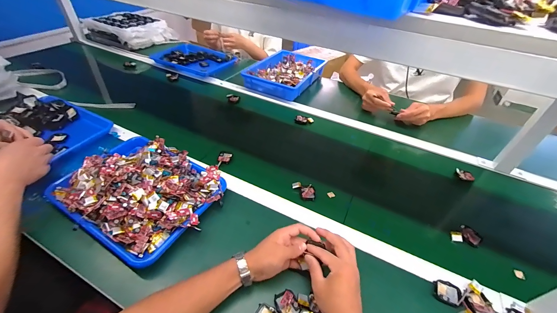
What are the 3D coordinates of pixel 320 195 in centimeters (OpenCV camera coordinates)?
(10.4, 9.6, 61.3)

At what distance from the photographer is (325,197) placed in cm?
61.0

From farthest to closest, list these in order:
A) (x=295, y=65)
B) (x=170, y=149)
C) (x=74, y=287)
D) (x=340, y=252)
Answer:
1. (x=295, y=65)
2. (x=74, y=287)
3. (x=170, y=149)
4. (x=340, y=252)

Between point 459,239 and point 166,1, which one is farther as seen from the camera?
point 459,239

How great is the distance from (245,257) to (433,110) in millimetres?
782

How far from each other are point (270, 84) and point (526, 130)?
29.95 inches

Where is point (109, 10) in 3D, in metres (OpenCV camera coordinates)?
(-0.930, -0.807, 1.368)

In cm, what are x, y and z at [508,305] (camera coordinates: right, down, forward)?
(40.6, 26.3, 43.9)

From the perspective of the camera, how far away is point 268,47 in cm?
126.2

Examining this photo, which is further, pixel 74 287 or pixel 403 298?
pixel 74 287

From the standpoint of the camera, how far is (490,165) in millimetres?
713

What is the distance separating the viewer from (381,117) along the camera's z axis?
0.925 meters

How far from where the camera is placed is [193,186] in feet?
1.814

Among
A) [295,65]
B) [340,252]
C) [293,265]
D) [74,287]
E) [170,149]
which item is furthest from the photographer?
[295,65]

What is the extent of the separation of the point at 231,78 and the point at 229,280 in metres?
0.863

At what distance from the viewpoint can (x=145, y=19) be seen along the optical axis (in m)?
1.255

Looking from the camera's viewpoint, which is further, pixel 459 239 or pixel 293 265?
pixel 459 239

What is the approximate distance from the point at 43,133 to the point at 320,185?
0.790 metres

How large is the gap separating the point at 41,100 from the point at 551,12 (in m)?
1.127

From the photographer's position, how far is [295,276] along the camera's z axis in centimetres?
46.9

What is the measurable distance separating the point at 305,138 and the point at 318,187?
26.0cm

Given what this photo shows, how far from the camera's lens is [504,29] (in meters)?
0.274

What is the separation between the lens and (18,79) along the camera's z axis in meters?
0.850
